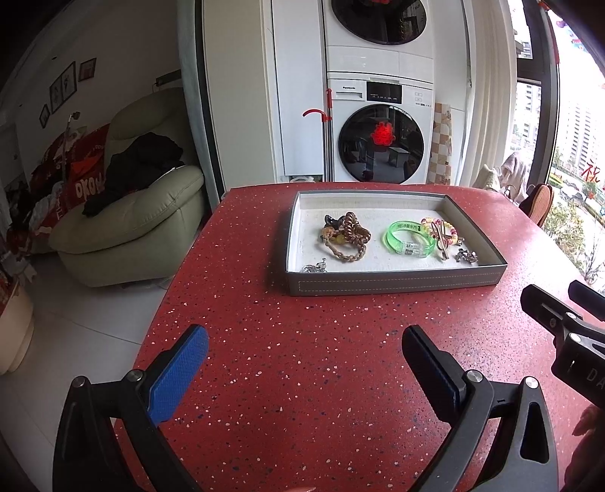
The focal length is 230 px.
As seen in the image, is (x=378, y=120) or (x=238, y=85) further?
(x=378, y=120)

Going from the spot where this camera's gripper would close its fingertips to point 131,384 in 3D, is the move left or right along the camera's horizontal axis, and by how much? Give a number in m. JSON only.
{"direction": "left", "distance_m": 0.061}

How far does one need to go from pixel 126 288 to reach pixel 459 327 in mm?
1460

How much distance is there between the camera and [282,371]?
193mm

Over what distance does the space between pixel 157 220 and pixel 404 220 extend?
0.839 m

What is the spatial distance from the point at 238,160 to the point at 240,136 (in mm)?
118

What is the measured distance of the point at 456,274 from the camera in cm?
23.3

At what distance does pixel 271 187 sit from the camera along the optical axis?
20.53 inches

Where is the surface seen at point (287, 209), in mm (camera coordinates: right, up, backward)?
(-32, 93, -430)

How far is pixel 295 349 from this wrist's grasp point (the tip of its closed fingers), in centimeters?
9.5

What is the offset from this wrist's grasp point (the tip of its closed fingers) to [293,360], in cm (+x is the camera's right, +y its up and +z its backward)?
(-1.0, -5.9, -7.0)

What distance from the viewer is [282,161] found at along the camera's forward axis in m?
1.213

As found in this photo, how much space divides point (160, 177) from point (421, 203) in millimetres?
1036

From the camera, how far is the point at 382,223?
367 millimetres

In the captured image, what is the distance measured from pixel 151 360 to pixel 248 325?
0.404 ft

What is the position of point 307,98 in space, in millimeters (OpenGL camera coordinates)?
(12, 849, -1025)

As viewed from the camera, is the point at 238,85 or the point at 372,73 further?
the point at 372,73

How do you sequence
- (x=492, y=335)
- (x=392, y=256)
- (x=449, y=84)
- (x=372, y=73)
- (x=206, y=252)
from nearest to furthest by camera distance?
(x=492, y=335) → (x=392, y=256) → (x=206, y=252) → (x=372, y=73) → (x=449, y=84)

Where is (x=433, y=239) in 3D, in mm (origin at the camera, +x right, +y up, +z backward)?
(184, 27, -298)

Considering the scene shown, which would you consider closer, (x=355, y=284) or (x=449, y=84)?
(x=355, y=284)

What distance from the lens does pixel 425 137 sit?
1073 millimetres

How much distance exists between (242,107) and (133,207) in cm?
61.3

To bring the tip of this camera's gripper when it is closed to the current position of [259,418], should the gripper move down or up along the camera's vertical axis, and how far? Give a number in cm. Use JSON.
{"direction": "down", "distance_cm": 9.7}

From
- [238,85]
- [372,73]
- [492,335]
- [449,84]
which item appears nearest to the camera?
[492,335]

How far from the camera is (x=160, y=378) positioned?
64 millimetres

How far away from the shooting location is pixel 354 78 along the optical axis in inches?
35.71

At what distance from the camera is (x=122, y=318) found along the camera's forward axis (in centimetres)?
89.1
